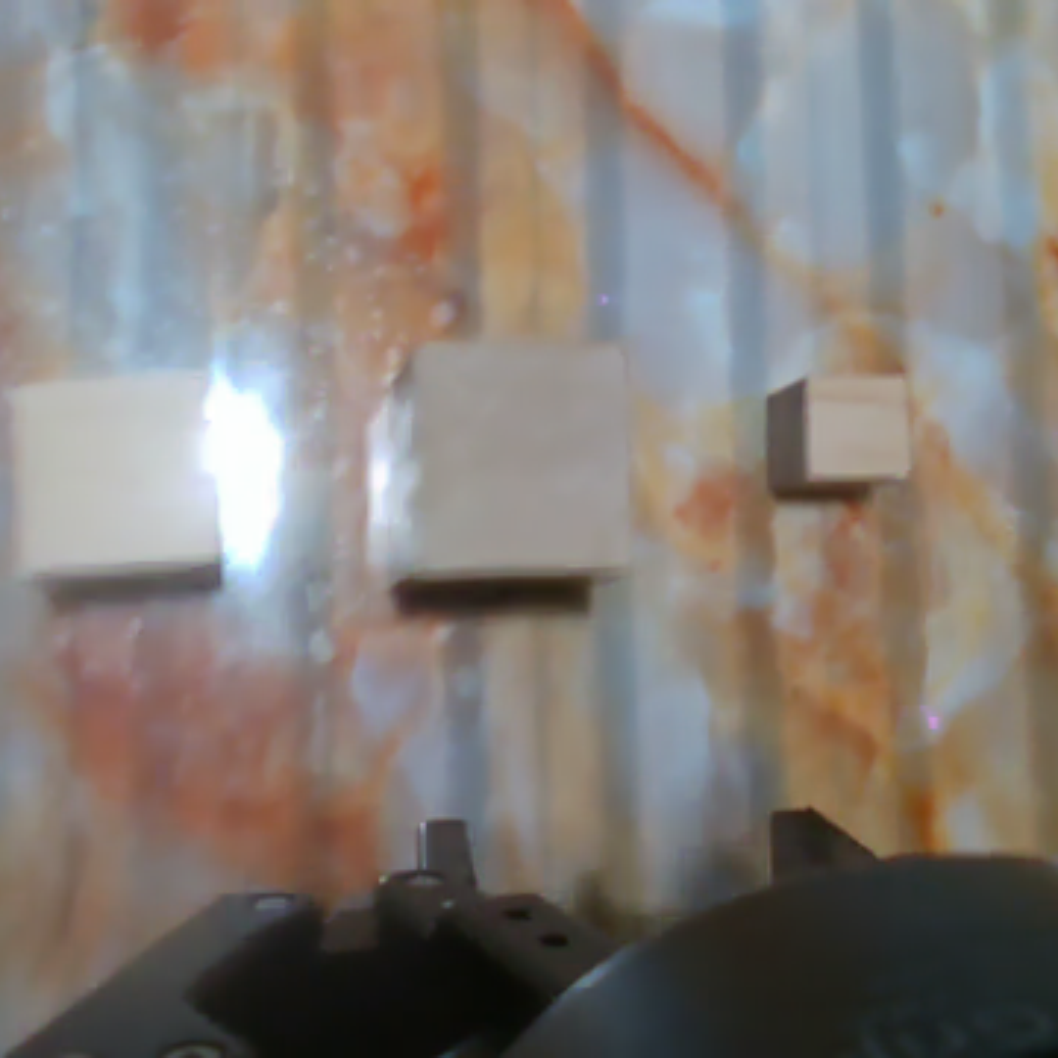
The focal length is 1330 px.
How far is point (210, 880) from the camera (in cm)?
37.5
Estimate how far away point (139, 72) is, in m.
0.397
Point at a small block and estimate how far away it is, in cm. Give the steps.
Pixel: (839, 436)
Edges: (765, 436), (909, 436)
Size in the image = 909 - 765 = 144 px
True size ≈ 4.1 cm
Depth = focal length * true size / size in the image = 1330 * 4.1 / 144 = 37.9 cm
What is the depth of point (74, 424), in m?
0.337
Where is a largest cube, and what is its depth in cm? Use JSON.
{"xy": [512, 465], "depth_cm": 33.6}
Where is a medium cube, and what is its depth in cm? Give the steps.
Pixel: (116, 480)
Edges: (113, 378), (118, 581)
Size in the image = sqrt((118 - 113)^2 + (581 - 378)^2) = 203 px
True size ≈ 5.2 cm
Depth = focal length * true size / size in the image = 1330 * 5.2 / 203 = 34.1 cm
